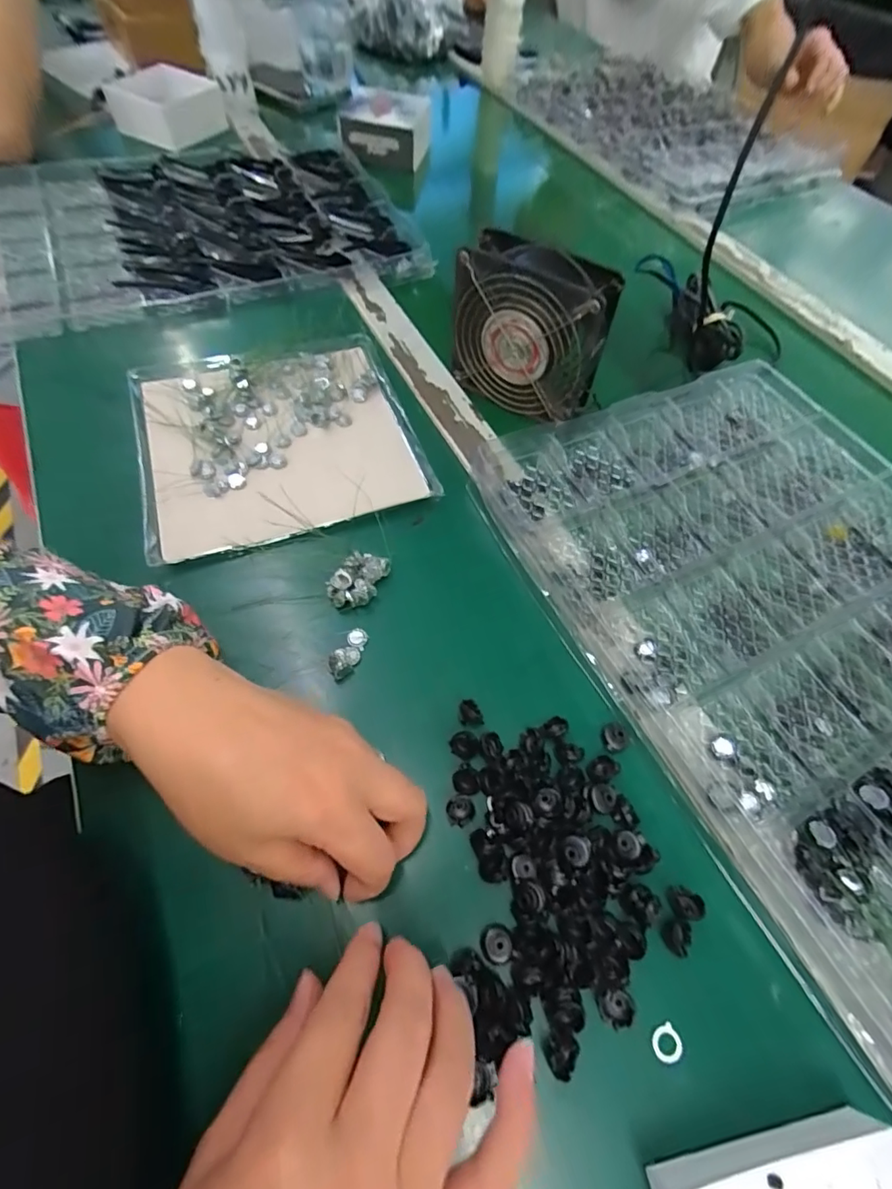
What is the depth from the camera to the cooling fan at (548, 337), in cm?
40.5
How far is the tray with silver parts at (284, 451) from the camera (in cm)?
39.9
